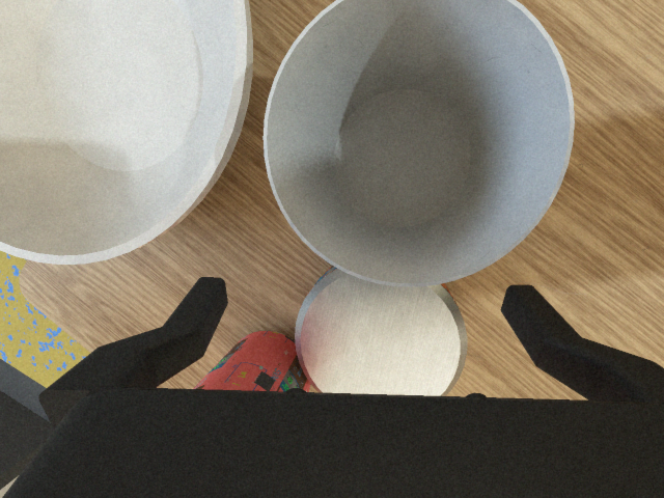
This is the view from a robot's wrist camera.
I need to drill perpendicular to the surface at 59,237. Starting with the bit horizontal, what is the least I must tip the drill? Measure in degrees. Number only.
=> 27
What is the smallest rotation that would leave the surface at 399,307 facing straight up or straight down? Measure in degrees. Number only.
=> 0
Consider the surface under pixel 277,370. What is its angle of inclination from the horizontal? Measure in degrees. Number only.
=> 90
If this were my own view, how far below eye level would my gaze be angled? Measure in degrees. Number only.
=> 76
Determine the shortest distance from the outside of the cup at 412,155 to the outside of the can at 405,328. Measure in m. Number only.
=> 0.01
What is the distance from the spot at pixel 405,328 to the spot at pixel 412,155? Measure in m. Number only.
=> 0.09
